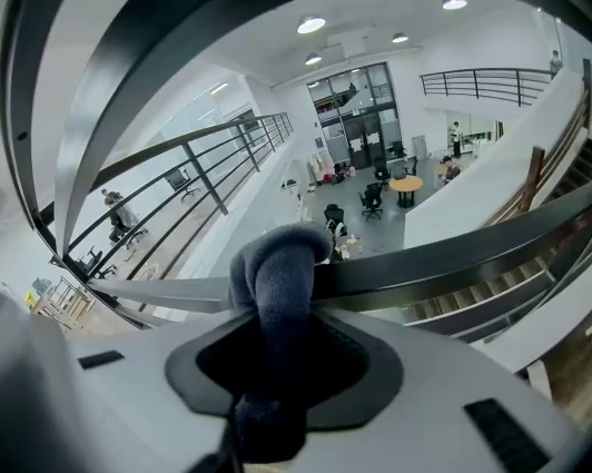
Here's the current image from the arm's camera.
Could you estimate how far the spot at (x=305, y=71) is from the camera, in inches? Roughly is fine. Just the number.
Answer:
201
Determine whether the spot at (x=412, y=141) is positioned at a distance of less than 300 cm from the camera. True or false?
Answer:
False.
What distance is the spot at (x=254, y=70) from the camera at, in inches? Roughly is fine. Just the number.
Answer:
130
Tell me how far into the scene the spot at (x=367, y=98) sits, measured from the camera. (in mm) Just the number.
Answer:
6097
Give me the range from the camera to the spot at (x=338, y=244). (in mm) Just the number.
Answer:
4147
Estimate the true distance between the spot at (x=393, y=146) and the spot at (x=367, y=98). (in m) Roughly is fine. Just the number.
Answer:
2.65
